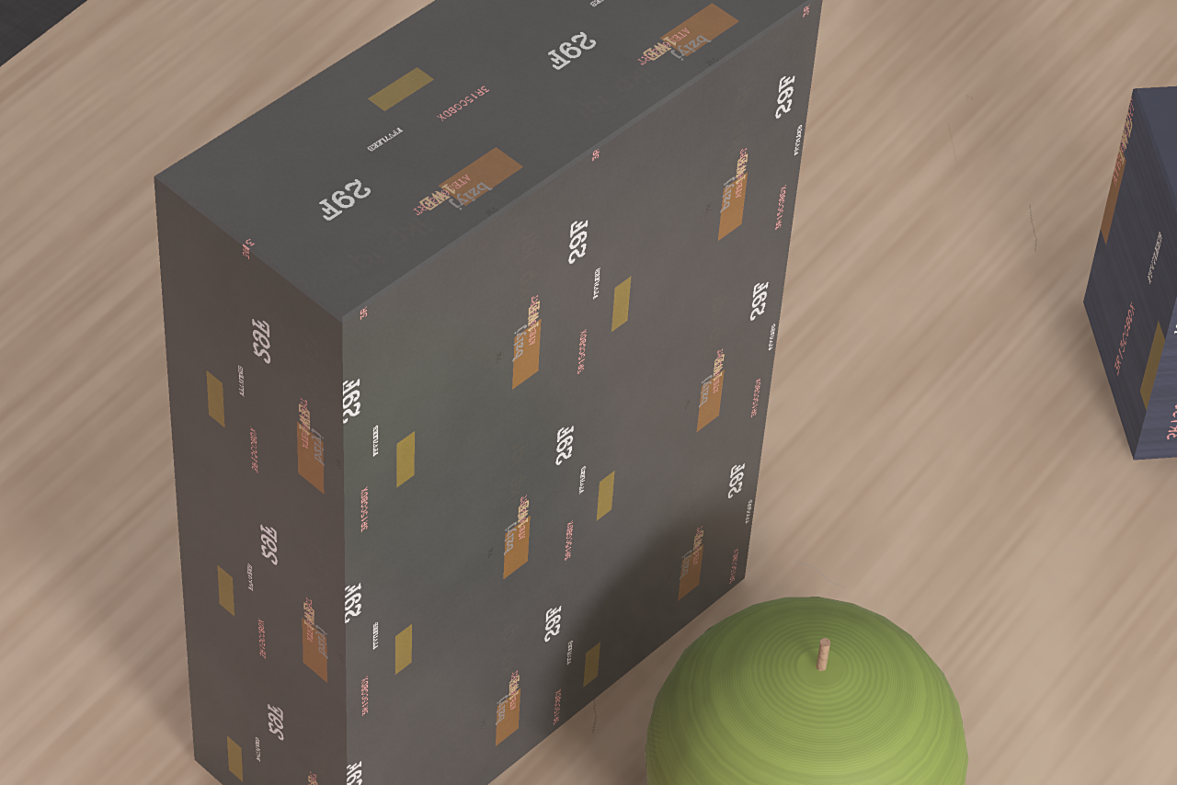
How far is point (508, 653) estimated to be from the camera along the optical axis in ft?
2.752

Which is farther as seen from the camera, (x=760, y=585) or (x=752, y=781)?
(x=760, y=585)

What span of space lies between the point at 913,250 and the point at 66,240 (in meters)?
0.262

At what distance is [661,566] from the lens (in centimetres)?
88.0

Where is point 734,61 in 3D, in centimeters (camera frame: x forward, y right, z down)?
(75.1, 3.3, -7.6)

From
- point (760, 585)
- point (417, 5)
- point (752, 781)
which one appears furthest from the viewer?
point (417, 5)

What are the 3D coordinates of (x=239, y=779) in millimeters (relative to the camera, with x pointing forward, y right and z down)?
(861, -92, 102)

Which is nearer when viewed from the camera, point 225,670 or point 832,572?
point 225,670

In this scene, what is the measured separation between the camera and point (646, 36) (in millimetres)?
751

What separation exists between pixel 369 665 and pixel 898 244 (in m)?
0.300

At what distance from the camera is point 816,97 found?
1063 millimetres

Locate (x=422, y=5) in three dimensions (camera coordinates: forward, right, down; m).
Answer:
(1.084, -0.055, -0.128)

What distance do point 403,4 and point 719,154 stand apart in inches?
13.15

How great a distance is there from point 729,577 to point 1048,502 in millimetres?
102

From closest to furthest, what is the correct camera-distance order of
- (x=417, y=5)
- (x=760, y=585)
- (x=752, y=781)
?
(x=752, y=781)
(x=760, y=585)
(x=417, y=5)

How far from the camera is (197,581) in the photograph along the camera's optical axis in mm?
813

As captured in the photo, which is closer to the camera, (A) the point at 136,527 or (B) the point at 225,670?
(B) the point at 225,670

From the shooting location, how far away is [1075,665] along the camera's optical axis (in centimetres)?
91.3

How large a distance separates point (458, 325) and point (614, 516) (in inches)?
5.09

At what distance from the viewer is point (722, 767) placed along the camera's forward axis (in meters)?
0.807

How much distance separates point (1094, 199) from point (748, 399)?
0.222 m

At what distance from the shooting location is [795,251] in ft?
3.334

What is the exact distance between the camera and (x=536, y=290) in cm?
74.2
